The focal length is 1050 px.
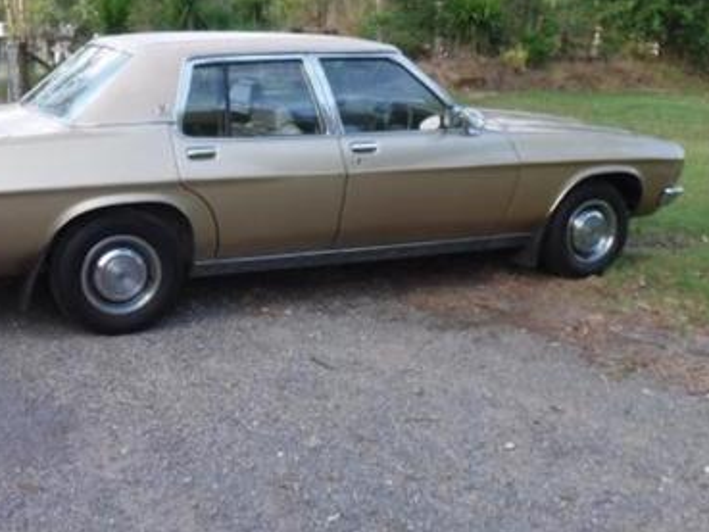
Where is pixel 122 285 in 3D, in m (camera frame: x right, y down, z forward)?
(-1.21, 0.10, 5.38)

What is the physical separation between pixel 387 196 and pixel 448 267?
4.08 ft

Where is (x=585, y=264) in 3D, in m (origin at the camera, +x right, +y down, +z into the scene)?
(1.49, -0.01, 6.86)

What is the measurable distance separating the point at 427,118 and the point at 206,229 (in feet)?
5.00

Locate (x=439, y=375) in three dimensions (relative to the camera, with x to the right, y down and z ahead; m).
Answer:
(0.40, 0.52, 5.02)

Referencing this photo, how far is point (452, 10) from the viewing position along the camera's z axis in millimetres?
23809

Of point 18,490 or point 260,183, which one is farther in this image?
point 260,183

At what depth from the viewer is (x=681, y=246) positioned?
7.79 m

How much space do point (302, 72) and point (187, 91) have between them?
0.70 m

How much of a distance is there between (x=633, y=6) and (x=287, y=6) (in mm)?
10966

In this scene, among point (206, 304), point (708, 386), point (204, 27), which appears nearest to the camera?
point (708, 386)

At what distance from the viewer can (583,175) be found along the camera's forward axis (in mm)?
6649

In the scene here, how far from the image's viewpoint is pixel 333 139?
5811 mm

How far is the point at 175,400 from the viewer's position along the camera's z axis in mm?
4578

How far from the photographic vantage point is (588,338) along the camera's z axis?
568cm

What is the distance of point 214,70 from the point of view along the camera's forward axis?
18.4 feet

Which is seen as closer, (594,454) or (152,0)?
(594,454)

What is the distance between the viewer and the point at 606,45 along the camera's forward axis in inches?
1063

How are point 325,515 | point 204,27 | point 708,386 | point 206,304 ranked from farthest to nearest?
point 204,27 → point 206,304 → point 708,386 → point 325,515

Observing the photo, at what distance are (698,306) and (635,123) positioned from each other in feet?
35.2

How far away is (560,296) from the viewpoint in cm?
647

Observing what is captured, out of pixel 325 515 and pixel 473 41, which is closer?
pixel 325 515

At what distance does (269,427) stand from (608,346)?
2102mm
